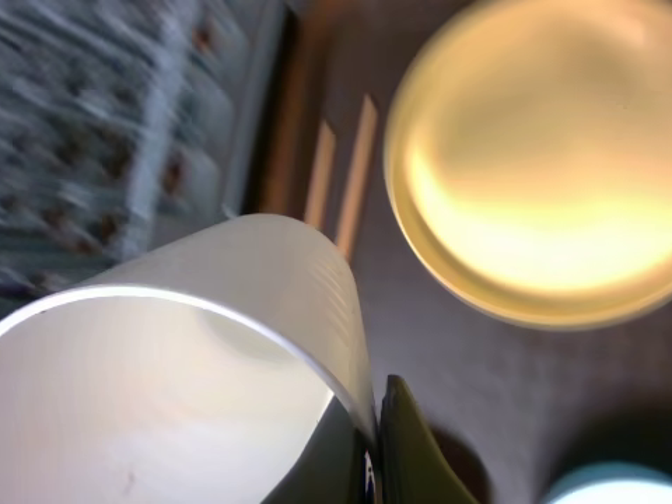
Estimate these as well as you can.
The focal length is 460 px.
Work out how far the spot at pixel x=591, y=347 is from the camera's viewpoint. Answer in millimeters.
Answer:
246 millimeters.
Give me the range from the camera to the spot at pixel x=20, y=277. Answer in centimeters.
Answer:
Approximately 39.3 centimeters.
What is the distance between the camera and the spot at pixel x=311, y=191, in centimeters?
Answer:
The camera is 31.3 centimeters from the spot at pixel x=311, y=191.
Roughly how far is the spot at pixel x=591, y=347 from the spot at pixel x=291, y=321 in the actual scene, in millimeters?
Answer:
229 millimeters or so.
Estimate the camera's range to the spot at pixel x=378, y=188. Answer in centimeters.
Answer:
The spot at pixel x=378, y=188 sits about 29.5 centimeters away.
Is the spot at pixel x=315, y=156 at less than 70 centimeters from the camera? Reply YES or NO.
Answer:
YES
